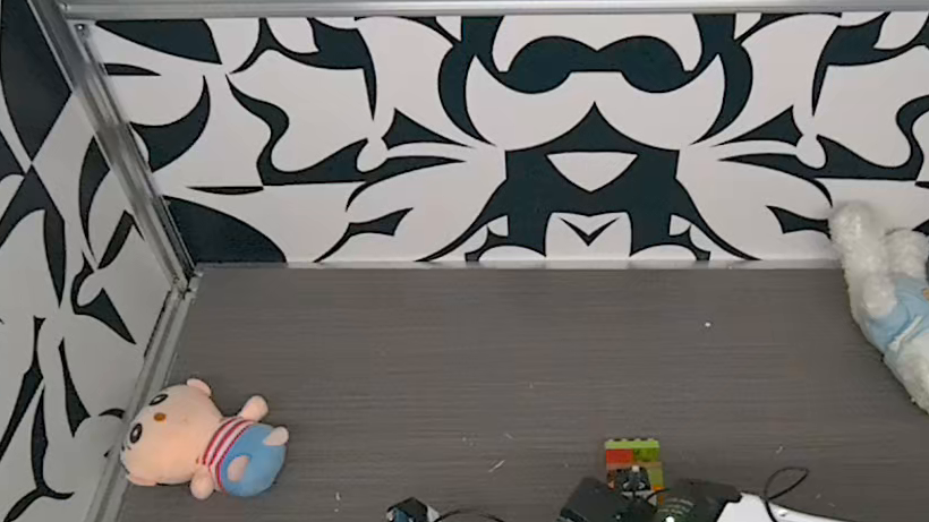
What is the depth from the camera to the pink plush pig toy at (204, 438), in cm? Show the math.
True span ~ 18.7 cm
Opposite edges: (121, 421), (288, 456)
Span in pixels = sqrt((288 - 121)**2 + (456 - 421)**2) = 171 px
Focal length ~ 860 px
Distance = focal length * true span / span in pixels = 860 * 18.7 / 171 = 94.0 cm
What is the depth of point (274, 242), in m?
1.248
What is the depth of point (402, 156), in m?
1.096
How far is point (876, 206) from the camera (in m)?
1.181
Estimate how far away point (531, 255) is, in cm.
126.7
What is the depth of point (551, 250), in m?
1.252
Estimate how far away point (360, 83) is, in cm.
104.7
